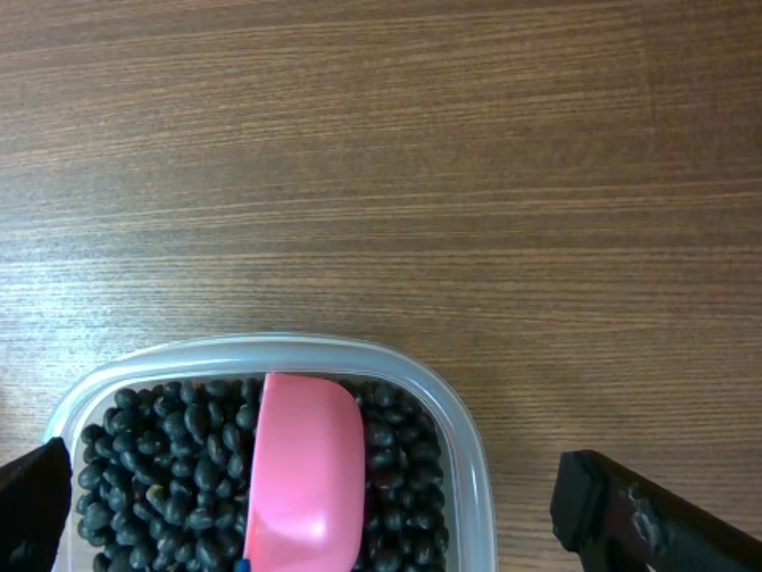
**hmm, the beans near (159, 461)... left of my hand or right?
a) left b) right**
a

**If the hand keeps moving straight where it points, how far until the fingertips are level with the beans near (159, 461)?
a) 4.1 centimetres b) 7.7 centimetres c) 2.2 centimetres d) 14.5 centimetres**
b

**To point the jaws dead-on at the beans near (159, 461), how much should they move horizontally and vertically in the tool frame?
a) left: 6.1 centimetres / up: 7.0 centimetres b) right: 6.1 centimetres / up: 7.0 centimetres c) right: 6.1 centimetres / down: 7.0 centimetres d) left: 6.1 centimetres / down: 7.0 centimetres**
d

